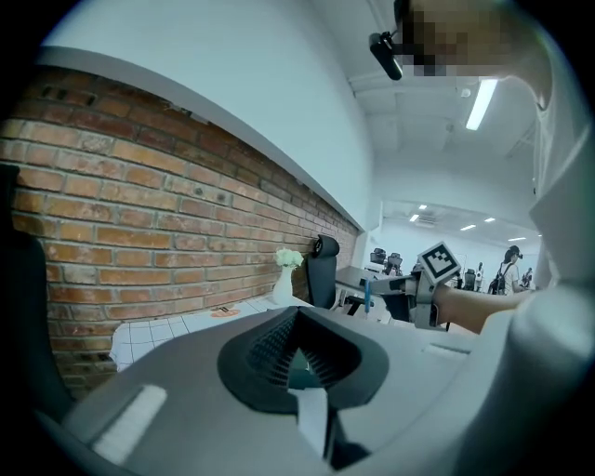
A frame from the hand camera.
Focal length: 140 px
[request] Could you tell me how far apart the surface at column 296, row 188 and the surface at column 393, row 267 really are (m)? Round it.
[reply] roughly 5.0 meters
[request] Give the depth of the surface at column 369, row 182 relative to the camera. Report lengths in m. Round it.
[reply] roughly 2.1 meters
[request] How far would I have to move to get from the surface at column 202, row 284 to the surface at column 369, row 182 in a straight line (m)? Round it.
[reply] roughly 2.6 meters
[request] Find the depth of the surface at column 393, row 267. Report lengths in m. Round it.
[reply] roughly 4.3 meters
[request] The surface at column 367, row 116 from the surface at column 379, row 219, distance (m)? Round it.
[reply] roughly 1.8 meters
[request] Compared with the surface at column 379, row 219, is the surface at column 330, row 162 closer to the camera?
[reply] yes
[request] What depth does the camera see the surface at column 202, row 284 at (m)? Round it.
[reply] roughly 0.5 meters
